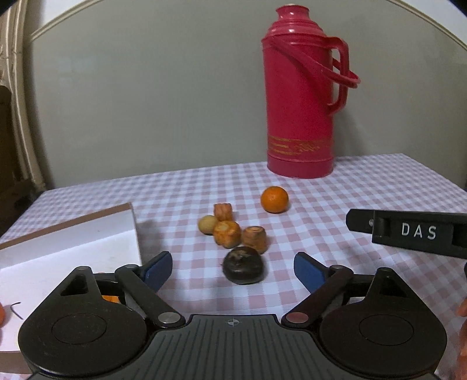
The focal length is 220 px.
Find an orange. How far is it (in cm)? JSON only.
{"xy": [274, 198], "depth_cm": 30.9}
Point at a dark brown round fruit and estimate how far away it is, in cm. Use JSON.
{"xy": [242, 265], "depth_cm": 20.2}
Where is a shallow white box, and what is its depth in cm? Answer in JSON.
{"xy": [101, 240], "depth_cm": 28.2}
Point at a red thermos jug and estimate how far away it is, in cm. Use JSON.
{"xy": [300, 75], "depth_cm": 33.0}
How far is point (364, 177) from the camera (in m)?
0.408
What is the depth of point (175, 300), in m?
0.196
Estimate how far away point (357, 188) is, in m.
0.366
